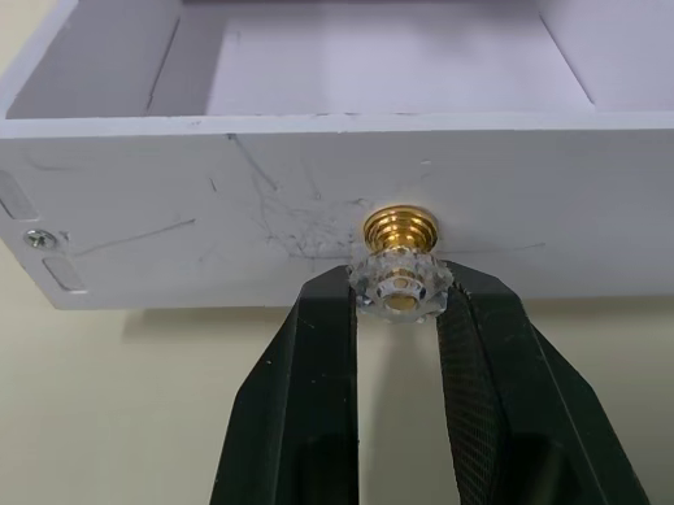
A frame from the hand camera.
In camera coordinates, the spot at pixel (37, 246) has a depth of 10 centimetres.
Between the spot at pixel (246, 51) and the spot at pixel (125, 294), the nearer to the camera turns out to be the spot at pixel (125, 294).
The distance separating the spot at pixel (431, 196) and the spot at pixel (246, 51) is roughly 11 centimetres.
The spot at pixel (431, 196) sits 9 centimetres from the camera.
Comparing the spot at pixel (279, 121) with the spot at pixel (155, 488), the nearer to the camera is the spot at pixel (279, 121).
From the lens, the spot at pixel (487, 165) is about 8 centimetres away.
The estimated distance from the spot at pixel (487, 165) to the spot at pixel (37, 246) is 8 centimetres.
